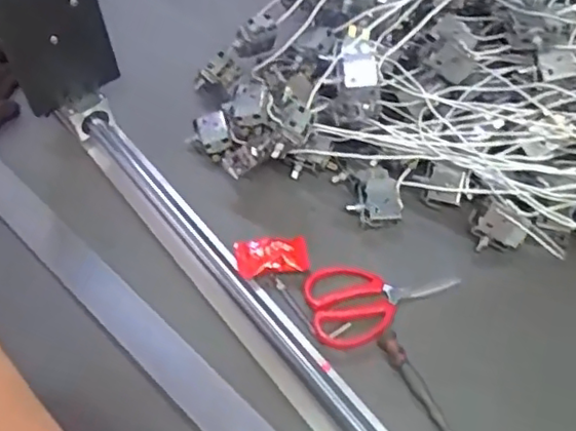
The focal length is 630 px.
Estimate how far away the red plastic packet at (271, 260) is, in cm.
58.9
